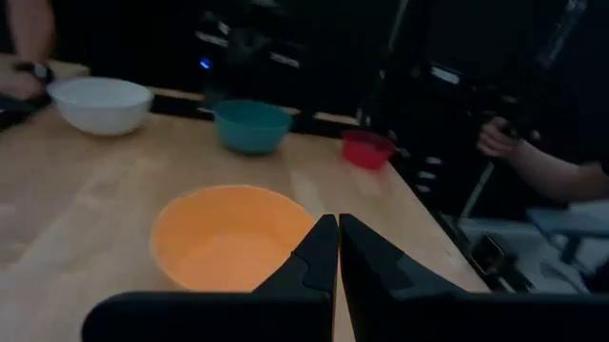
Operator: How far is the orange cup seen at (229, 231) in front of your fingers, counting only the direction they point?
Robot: About 19.9 centimetres along the axis.
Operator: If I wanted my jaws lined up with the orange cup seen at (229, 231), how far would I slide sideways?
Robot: Best guess: 9.5 centimetres to the left.
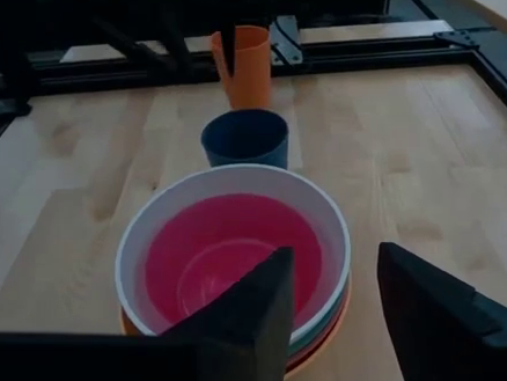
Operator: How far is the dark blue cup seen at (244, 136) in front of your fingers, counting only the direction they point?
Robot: About 27.3 centimetres along the axis.
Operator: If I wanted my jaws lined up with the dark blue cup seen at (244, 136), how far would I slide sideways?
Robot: Best guess: 6.5 centimetres to the left.
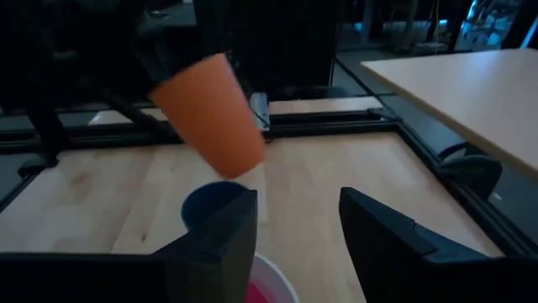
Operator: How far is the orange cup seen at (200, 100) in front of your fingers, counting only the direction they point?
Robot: About 13.1 centimetres along the axis.
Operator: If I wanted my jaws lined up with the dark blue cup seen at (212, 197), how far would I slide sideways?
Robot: Best guess: 8.2 centimetres to the left.
